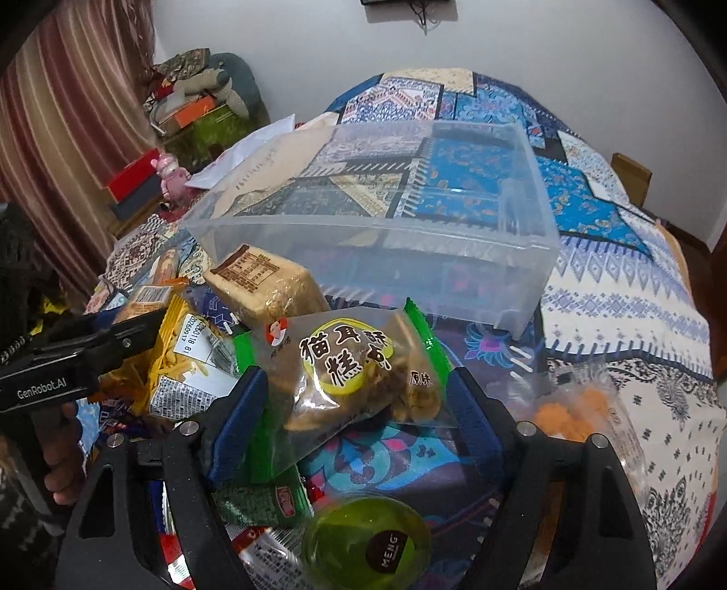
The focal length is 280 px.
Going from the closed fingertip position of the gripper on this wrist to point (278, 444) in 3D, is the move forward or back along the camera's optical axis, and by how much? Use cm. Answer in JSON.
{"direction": "back", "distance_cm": 3.4}

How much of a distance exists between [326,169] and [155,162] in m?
0.927

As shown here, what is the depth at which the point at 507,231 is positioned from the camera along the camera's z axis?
0.198 meters

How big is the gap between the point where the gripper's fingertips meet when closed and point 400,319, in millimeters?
37

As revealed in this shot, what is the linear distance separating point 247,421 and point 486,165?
32.5 centimetres

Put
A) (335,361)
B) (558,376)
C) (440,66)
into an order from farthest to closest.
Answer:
(440,66)
(558,376)
(335,361)

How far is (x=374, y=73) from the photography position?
41.02 inches

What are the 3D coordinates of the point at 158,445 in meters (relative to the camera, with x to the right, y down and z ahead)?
(-0.059, 0.044, 0.061)

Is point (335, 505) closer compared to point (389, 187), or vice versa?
point (335, 505)

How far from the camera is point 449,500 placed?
99mm

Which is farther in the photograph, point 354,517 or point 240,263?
point 240,263

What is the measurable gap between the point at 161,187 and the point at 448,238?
112.9 centimetres

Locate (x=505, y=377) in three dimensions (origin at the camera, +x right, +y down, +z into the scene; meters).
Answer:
(0.081, 0.041, 0.132)

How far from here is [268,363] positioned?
10.7 cm

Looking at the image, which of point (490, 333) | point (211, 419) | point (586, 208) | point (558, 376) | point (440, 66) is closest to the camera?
point (211, 419)

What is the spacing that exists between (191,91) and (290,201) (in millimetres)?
1616

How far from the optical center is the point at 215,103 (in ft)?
3.766

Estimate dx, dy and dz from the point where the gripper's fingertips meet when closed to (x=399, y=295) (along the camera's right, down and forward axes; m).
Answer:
(0.025, -0.040, 0.038)

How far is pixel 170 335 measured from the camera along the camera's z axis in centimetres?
12.5

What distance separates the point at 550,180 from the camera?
0.241m

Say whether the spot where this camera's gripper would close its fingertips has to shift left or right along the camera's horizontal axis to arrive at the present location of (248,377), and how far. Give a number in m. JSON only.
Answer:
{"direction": "left", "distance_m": 0.040}

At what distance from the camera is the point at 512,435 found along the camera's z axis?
6.6 cm

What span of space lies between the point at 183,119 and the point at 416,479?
165.9 cm

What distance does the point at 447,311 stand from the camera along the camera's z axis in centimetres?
16.1

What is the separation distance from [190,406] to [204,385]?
13 mm

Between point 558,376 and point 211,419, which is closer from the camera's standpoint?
point 211,419

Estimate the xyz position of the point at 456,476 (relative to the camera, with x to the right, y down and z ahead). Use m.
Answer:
(0.047, 0.082, 0.106)
